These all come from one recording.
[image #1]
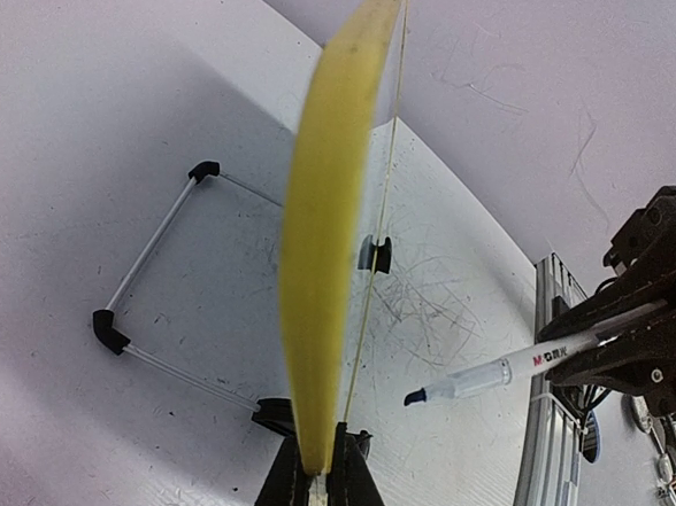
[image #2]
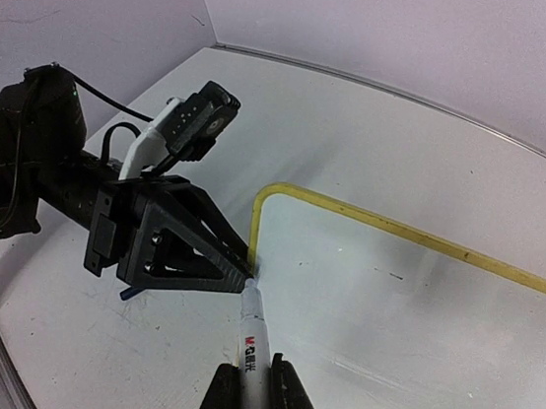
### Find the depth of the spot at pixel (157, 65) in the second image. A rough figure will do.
approximately 71 cm

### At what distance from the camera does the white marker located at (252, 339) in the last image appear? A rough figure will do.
approximately 10 cm

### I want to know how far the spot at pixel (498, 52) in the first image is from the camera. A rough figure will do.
approximately 49 cm

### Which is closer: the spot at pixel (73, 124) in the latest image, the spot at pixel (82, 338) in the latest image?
the spot at pixel (73, 124) in the latest image

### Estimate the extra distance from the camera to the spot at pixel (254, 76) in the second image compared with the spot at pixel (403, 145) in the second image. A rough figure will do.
approximately 17 cm

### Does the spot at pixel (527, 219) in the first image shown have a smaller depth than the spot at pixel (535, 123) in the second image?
nope

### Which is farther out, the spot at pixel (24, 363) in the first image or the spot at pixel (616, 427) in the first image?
the spot at pixel (616, 427) in the first image

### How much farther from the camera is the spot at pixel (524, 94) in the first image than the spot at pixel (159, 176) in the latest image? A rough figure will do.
27 cm

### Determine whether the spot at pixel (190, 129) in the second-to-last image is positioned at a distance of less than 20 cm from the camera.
nope

